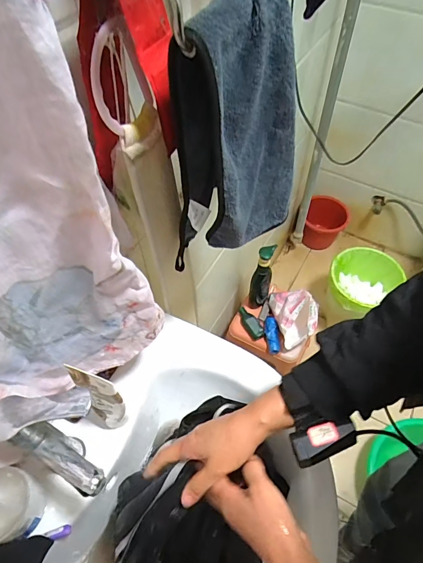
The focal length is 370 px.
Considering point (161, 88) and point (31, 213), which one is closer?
point (31, 213)

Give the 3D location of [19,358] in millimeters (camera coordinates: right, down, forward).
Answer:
(-211, 86, 418)

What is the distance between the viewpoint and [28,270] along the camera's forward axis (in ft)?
1.150

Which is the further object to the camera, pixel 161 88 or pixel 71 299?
pixel 71 299

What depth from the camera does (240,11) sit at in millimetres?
320

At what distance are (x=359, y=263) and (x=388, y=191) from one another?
0.410m

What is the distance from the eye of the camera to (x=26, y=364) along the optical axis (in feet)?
1.409

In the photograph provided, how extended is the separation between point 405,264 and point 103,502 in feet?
4.901

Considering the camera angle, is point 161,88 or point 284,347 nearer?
point 161,88

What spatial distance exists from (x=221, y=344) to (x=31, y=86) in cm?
45.9

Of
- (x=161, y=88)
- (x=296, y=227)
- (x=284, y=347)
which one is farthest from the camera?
(x=296, y=227)

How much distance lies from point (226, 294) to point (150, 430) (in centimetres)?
74.9

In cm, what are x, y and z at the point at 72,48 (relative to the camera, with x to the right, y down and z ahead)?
(-13.0, -21.7, 36.8)

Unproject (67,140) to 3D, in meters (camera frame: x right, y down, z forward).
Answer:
(-0.097, -0.095, 0.263)

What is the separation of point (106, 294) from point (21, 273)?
0.082 metres

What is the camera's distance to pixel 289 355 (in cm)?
114.0

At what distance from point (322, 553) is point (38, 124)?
549 millimetres

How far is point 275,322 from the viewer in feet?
3.851

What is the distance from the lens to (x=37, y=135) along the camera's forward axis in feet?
0.860

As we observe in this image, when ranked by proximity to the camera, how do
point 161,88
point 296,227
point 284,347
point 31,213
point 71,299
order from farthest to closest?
point 296,227
point 284,347
point 71,299
point 161,88
point 31,213

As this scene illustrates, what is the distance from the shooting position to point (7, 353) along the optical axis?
39.8cm

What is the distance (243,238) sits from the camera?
499 millimetres

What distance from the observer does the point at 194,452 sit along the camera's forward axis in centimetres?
42.3
